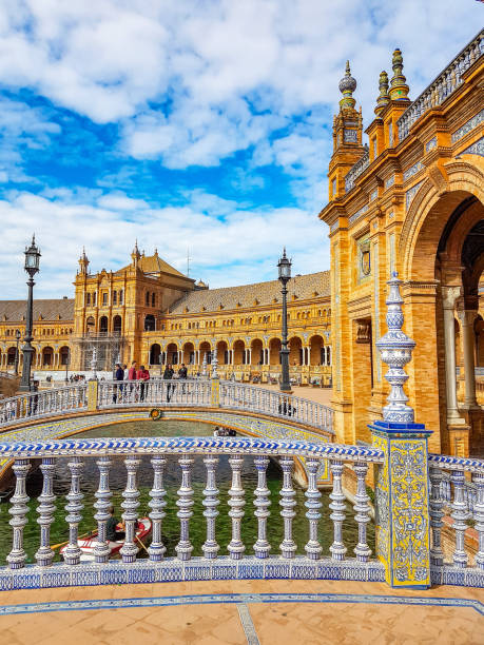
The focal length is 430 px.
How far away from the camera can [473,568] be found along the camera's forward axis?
3.47 m

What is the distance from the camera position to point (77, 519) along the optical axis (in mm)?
3359

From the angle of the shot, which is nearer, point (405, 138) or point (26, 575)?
point (26, 575)

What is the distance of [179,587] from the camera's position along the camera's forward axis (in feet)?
10.7

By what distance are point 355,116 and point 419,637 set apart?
46.4ft

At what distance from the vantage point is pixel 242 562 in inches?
135

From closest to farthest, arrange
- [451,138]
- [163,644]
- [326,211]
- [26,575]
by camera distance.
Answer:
[163,644] → [26,575] → [451,138] → [326,211]

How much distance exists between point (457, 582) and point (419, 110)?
351 inches

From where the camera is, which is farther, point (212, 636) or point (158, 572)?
point (158, 572)

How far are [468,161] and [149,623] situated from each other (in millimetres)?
8134

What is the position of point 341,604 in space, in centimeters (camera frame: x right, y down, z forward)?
(71, 203, 309)

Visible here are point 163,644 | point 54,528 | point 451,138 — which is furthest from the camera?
point 54,528

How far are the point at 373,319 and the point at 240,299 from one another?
4661cm

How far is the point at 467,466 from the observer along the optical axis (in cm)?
361

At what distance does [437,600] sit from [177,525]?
9.16 meters

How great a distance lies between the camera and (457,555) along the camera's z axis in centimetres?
352

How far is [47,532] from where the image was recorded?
333 cm

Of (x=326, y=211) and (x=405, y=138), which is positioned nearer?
(x=405, y=138)

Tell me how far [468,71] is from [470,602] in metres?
7.41

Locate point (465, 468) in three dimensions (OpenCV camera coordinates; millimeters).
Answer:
(1871, 1222, 3588)

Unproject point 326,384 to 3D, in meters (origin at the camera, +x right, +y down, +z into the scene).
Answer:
(7.07, 5.17, 35.94)

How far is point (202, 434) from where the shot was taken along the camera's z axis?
2062cm

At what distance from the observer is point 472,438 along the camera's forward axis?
11.9 metres
